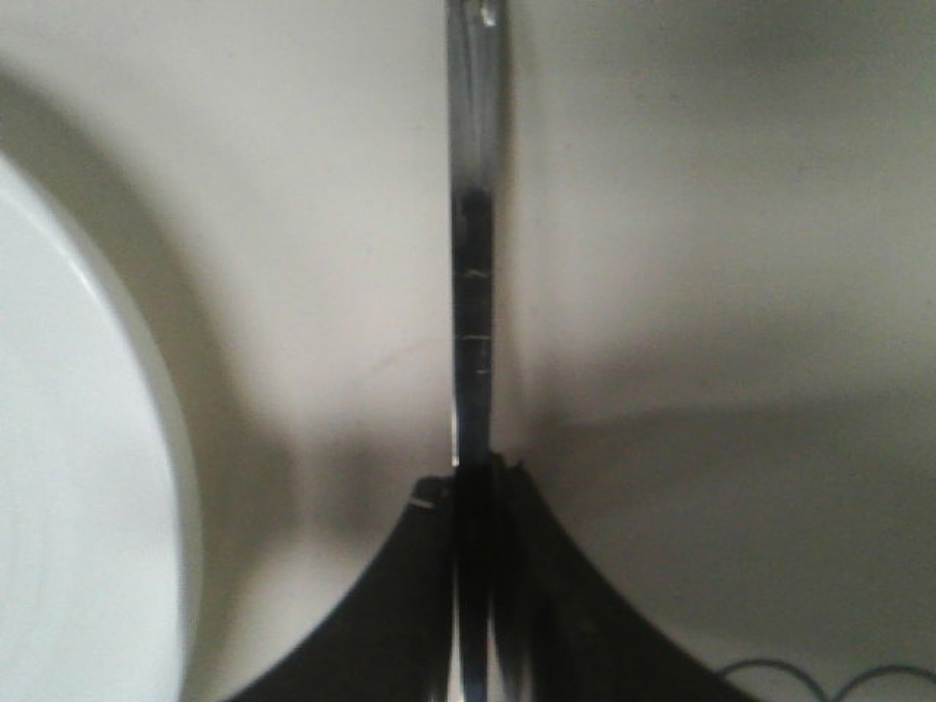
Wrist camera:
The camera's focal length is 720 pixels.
> How far to the side of the end effector does the plate seen at (98, 540) lie (inches)? Roughly is fine. Return JSON. Positive means right.
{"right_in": -3}
> Homework: given the wrist camera view, must the robot's hand move up or down to point directly at the plate seen at (98, 540)? Return JSON.
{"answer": "down"}
> Quick one: depth of the plate seen at (98, 540) (inches)? Roughly is fine. Return JSON.
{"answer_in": 6}
